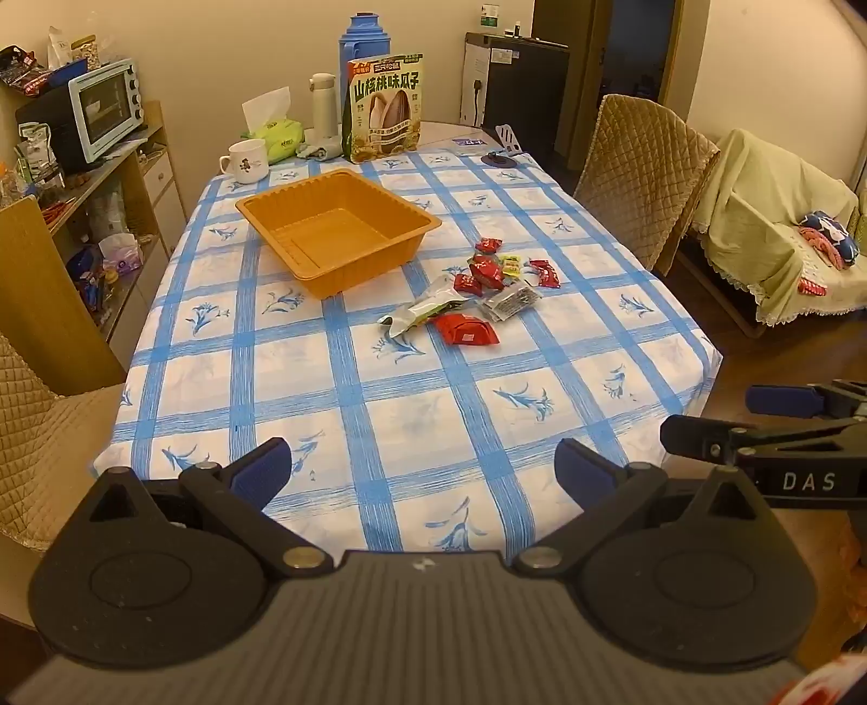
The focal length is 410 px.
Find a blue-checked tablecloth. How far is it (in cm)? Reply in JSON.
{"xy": [379, 411], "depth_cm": 39.5}
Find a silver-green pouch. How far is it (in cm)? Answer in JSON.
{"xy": [420, 309], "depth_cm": 46.9}
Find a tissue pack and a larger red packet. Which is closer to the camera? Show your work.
Tissue pack: at (279, 138), depth ≈ 83.0 cm
Larger red packet: at (465, 329), depth ≈ 45.1 cm
Compare the depths: 45.1 < 83.0
Closer to the camera: larger red packet
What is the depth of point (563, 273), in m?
0.576
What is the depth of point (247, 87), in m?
1.199
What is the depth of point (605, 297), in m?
0.543
